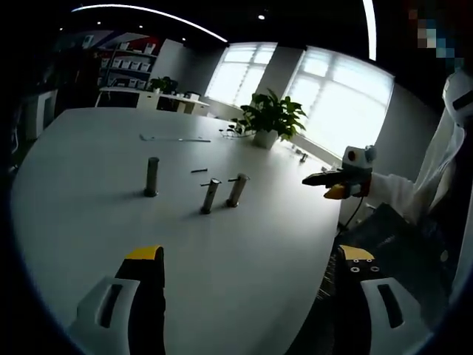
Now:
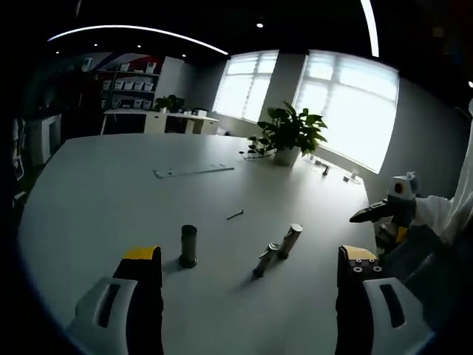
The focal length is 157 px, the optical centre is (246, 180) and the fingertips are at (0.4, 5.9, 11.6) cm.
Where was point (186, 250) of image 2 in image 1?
[149, 178]
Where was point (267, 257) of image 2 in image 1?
[210, 190]
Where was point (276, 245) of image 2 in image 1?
[218, 180]
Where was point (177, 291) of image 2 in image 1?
[134, 211]
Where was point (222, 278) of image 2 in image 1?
[173, 208]
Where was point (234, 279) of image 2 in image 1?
[183, 211]
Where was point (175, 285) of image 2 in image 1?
[134, 207]
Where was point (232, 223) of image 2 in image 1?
[195, 176]
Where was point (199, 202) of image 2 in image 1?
[173, 159]
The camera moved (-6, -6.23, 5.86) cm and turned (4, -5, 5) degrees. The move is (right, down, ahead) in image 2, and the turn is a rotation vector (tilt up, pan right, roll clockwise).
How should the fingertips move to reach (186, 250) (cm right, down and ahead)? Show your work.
Same point in image 1: (149, 178)
Lens distortion: too large to triangulate
Estimated depth ≈ 17.1 cm
Right of the camera ≈ -7.4 cm
Down from the camera ≈ 8.6 cm
Offset = (right, down, depth) - fingertips = (-7.4, 8.6, 17.1) - (0.4, 5.9, 11.6) = (-7.8, 2.7, 5.5) cm
Would closing now pinch that exact spot? no
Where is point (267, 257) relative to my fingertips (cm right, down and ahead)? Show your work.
Same point in image 1: (210, 190)
Lens distortion: too large to triangulate
Estimated depth ≈ 18.3 cm
Right of the camera ≈ 2.7 cm
Down from the camera ≈ 9.8 cm
Offset = (right, down, depth) - fingertips = (2.7, 9.8, 18.3) - (0.4, 5.9, 11.6) = (2.3, 3.9, 6.7) cm
Would closing now pinch that exact spot? no
